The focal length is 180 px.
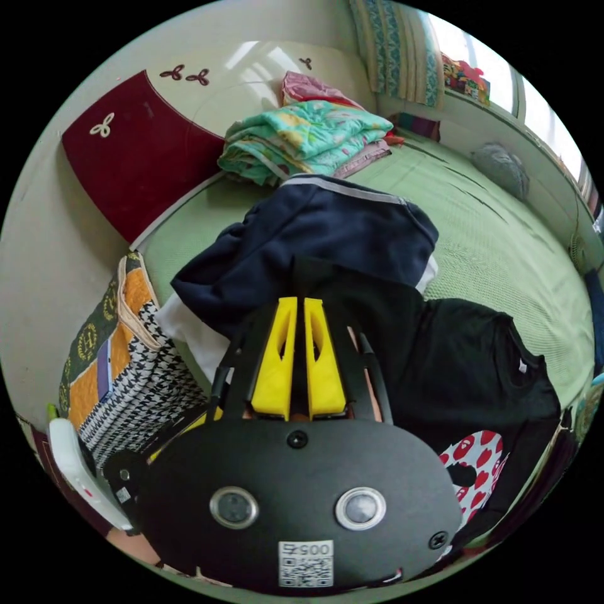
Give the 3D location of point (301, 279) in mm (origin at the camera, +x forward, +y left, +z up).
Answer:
(182, 3, 28)

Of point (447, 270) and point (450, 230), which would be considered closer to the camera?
point (447, 270)

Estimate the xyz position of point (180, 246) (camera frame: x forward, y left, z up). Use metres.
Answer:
(0.353, 0.302, 0.146)

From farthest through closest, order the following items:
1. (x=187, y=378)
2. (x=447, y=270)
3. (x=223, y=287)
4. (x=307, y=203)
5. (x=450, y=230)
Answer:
(x=187, y=378) → (x=450, y=230) → (x=447, y=270) → (x=307, y=203) → (x=223, y=287)

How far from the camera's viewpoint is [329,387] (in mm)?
66

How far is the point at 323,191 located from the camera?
0.192 m

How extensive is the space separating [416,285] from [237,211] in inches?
16.07

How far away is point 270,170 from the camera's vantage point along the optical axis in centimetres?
32.8

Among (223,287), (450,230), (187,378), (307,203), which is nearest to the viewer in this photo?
(223,287)

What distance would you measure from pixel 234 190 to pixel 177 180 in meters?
0.193

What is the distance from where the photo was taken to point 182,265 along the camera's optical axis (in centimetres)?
32.9

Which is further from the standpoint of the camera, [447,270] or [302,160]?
[302,160]

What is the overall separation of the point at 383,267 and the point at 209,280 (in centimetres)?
19.2

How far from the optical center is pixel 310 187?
18.7cm

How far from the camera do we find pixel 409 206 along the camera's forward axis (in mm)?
178

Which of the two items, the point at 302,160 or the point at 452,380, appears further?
the point at 302,160

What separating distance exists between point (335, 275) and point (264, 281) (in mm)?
76

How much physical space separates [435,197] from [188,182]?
0.711 meters

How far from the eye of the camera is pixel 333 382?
6.8 centimetres

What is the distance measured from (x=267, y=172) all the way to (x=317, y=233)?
28.6 cm

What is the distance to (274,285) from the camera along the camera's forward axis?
18.6cm

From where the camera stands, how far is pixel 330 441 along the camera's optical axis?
0.044m

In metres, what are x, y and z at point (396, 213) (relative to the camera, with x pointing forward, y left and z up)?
(0.181, -0.112, 0.113)
